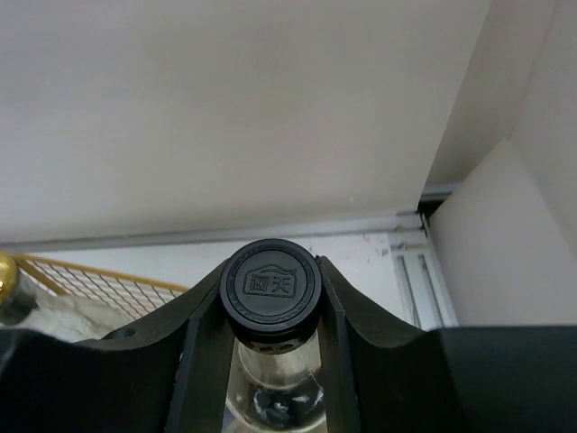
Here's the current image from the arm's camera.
checking depth order, point [534, 125] or point [472, 152] nearer the camera? Answer in a sentence. Answer: Pretty sure it's point [534, 125].
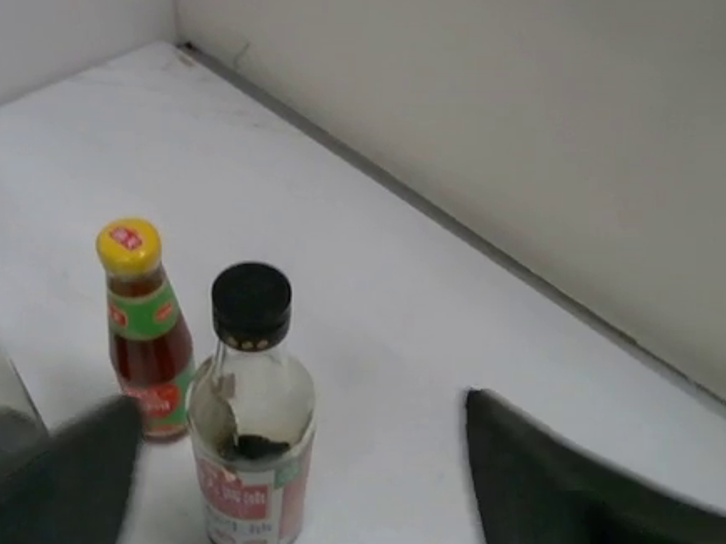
checking depth order, point [359, 342] or point [294, 421] nearer the camera? Answer in a sentence. Answer: Pretty sure it's point [294, 421].
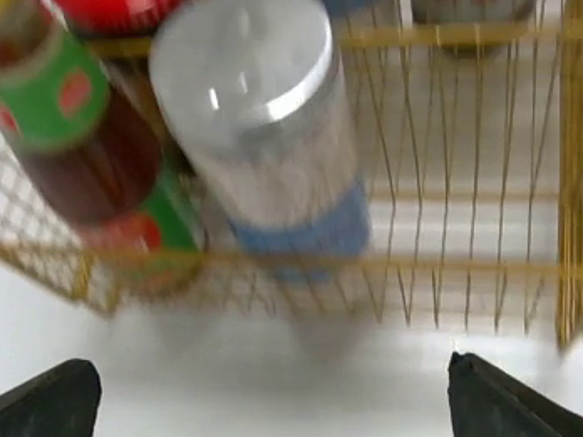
checking depth order, point [300, 171] or point [525, 22] nearer the camera? Answer in a sentence. Answer: Pretty sure it's point [300, 171].
